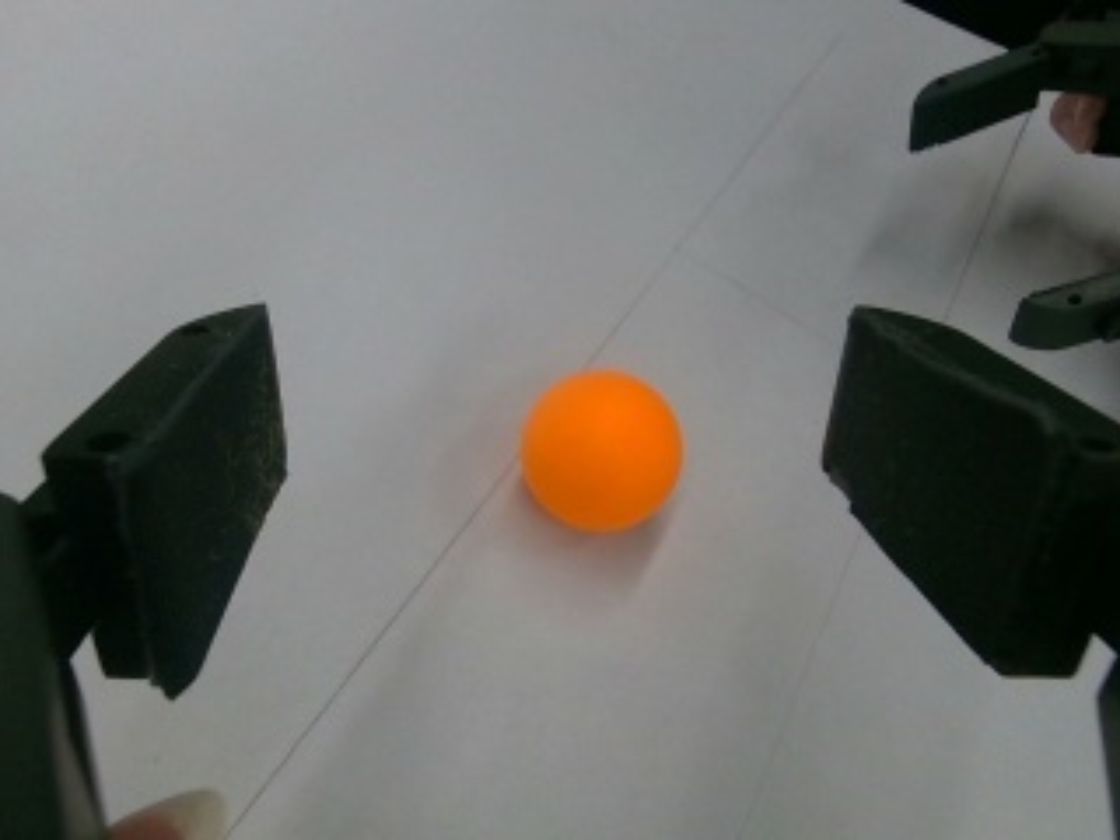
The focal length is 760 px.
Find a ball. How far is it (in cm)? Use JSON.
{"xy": [603, 453], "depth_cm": 17.4}
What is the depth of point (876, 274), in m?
0.277
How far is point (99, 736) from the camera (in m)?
0.157
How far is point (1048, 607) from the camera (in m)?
0.076
